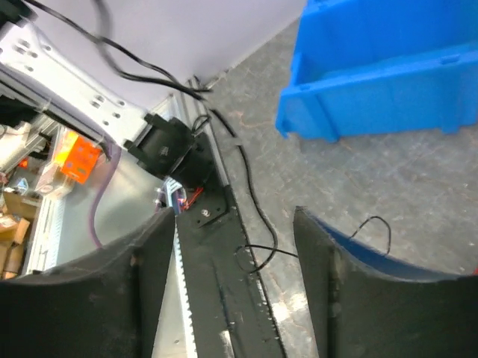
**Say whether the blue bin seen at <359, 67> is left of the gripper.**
No.

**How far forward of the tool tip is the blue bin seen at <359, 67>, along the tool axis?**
About 12.9 inches.

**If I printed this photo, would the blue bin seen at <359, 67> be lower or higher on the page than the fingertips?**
Higher.

